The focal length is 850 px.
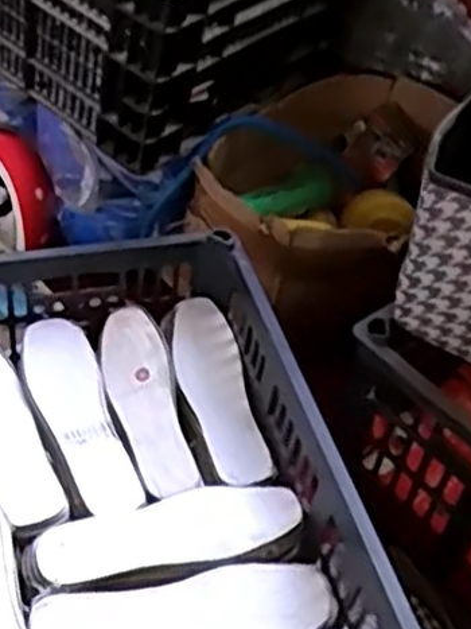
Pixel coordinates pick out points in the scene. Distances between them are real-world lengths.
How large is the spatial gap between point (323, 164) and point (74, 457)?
0.59m

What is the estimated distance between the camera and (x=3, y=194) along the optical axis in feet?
3.92

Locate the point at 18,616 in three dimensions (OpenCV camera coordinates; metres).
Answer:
(-0.170, 0.235, 0.675)

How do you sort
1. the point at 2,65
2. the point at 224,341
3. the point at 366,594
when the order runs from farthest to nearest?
the point at 2,65 → the point at 224,341 → the point at 366,594

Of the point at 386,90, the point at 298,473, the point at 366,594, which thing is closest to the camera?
the point at 366,594

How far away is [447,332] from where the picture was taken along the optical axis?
31.67 inches

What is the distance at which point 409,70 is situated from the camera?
118.1 cm

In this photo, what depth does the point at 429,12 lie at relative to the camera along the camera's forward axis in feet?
3.65

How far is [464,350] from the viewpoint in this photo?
2.660 ft

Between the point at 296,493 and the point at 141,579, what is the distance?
160 millimetres

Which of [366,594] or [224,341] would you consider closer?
[366,594]

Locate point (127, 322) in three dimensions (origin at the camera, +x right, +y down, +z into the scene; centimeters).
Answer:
(-11.5, 0.9, 90.6)

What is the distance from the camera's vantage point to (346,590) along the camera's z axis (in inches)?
27.73

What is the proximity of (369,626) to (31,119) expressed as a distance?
78.0 cm

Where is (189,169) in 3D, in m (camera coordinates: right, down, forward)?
(-0.055, -0.172, 1.002)

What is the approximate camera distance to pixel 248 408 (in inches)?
33.73

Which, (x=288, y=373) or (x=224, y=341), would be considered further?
(x=224, y=341)

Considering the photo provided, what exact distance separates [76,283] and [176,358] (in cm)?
13.1

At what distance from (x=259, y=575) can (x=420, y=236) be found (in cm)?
31.6

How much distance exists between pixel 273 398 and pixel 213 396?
0.08 metres

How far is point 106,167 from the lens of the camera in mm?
1020

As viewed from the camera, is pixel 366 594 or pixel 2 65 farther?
pixel 2 65

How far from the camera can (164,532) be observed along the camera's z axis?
0.74m
